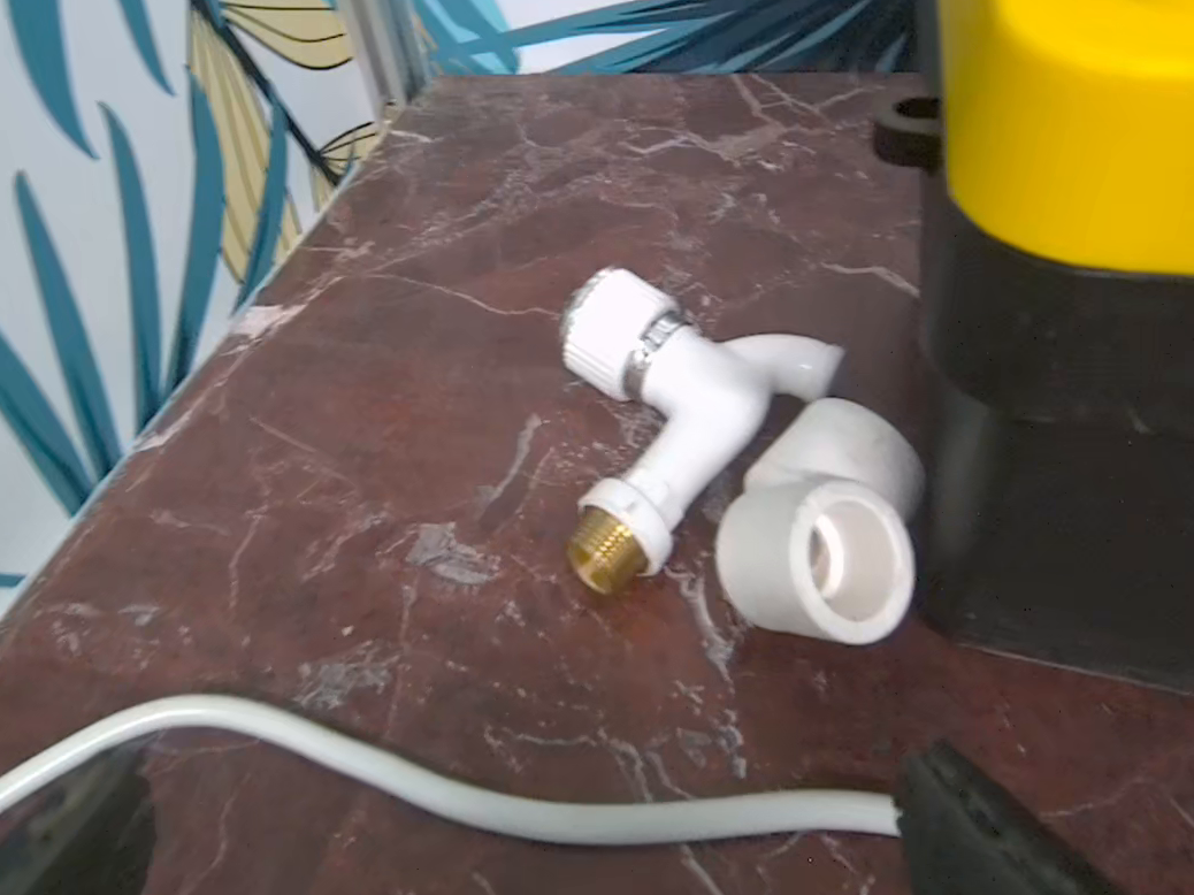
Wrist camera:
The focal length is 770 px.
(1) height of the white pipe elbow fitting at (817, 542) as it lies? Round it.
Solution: 5 centimetres
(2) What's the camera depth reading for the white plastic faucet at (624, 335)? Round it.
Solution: 25 centimetres
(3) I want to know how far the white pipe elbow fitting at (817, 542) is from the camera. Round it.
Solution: 18 centimetres
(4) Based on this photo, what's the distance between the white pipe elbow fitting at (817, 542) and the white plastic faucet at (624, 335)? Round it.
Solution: 9 centimetres
